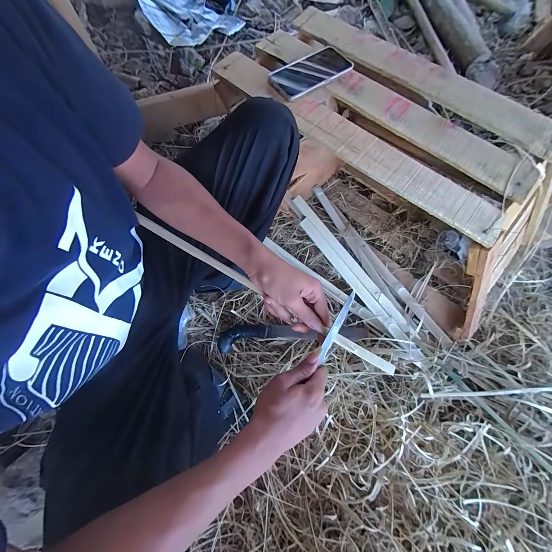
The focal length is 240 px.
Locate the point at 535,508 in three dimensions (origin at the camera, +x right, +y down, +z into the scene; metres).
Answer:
(0.486, 0.436, 0.448)

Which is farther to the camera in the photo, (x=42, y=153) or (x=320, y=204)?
(x=320, y=204)

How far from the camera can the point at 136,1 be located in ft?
2.772

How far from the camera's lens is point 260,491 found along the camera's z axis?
20.24 inches

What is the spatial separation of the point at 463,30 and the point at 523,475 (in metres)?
1.371

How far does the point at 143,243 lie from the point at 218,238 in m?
0.141

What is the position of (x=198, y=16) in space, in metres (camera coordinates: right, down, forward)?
(-0.289, -0.961, 0.885)

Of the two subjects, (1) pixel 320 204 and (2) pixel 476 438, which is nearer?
(2) pixel 476 438

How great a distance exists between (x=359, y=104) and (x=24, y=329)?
1.916 ft

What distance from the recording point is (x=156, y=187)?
0.334 meters

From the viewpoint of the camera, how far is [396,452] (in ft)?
1.632

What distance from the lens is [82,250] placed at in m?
0.220

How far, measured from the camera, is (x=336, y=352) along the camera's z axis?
61.1cm

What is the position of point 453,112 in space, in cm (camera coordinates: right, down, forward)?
(34.1, -31.4, 45.8)

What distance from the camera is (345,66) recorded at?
482 mm

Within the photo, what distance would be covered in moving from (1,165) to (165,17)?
1.154 m

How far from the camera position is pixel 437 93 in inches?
18.17

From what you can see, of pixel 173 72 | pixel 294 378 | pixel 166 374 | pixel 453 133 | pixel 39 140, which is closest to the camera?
pixel 39 140

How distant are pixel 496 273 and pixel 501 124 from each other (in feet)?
0.987

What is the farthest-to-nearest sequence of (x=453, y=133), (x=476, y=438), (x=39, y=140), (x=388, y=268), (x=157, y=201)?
(x=388, y=268) > (x=476, y=438) > (x=453, y=133) > (x=157, y=201) > (x=39, y=140)

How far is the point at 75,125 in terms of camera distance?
0.643ft

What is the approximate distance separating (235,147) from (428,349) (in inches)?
25.11

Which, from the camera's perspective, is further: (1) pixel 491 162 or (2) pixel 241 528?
(2) pixel 241 528
